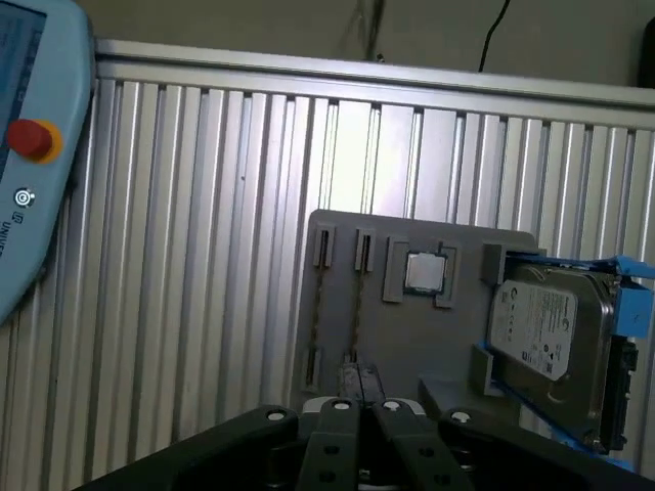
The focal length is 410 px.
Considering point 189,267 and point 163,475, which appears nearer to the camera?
point 163,475

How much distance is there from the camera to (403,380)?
366mm

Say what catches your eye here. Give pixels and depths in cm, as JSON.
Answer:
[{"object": "light blue teach pendant", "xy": [31, 153], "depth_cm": 32.1}, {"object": "grey holder", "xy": [409, 339], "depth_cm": 36.5}]

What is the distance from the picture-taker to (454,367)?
1.200 ft

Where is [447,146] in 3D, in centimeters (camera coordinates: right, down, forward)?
(10.9, -9.4, 36.7)

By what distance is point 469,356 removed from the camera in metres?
0.36

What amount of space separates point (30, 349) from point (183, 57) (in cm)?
30.6

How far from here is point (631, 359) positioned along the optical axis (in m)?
0.22

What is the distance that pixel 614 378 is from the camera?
0.722ft

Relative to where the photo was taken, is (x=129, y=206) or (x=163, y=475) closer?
(x=163, y=475)

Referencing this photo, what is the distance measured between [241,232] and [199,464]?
0.975 ft

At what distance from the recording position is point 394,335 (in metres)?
0.36

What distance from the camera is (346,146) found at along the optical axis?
1.209 feet

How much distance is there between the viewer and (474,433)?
9.8 cm

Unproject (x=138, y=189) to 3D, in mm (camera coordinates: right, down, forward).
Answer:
(-174, -56, 369)

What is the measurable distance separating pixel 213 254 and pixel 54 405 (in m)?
0.21

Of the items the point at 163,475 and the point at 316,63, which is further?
the point at 316,63

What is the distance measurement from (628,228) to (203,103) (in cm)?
40.9
